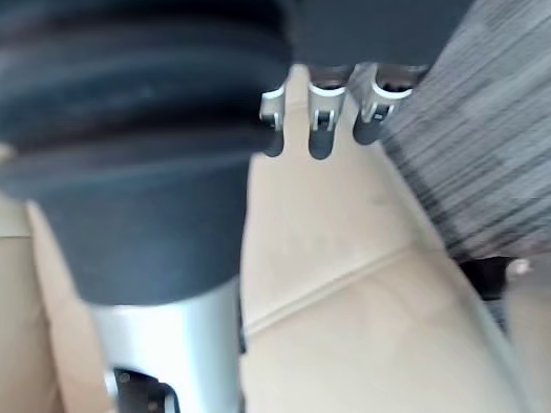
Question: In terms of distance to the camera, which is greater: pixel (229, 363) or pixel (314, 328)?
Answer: pixel (314, 328)

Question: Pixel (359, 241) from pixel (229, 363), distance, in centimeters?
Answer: 20.8

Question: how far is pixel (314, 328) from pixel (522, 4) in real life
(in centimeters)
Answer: 64.8

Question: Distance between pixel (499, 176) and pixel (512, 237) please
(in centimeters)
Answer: 10.3

